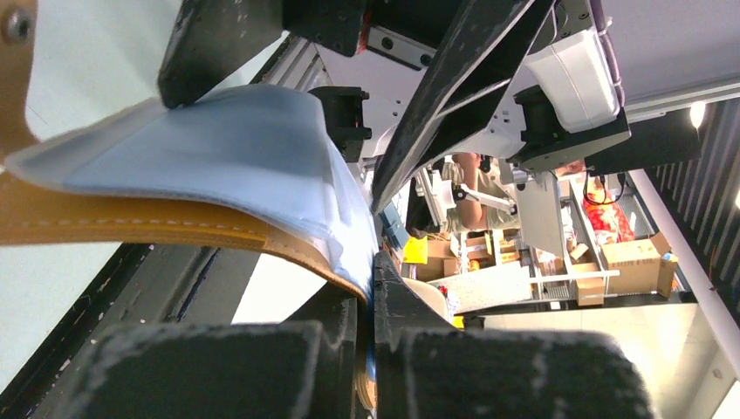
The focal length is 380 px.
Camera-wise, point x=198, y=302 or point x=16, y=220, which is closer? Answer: point x=16, y=220
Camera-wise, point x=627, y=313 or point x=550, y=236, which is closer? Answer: point x=550, y=236
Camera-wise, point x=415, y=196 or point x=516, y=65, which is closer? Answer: point x=516, y=65
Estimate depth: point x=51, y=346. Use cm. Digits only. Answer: 25
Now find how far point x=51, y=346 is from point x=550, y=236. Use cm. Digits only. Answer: 102
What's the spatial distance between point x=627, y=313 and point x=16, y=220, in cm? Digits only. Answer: 477
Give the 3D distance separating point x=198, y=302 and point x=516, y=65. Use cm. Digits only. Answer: 34
